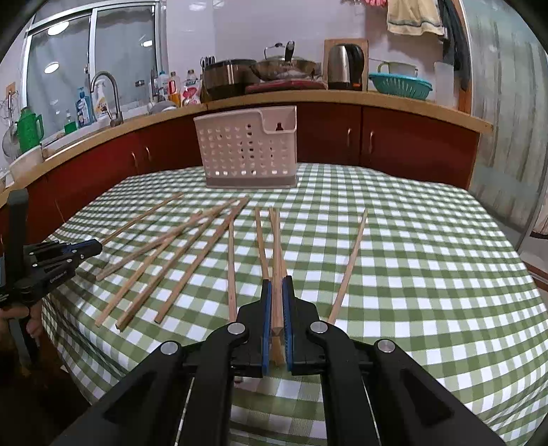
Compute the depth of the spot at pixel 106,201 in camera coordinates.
18.0 inches.
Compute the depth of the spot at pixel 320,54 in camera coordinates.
37.4 inches.
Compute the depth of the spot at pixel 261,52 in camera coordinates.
44.9 inches.
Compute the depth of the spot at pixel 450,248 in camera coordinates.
8.6 inches.
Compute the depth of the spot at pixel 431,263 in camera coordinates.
7.9 inches.
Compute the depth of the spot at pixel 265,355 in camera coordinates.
2.6 inches.
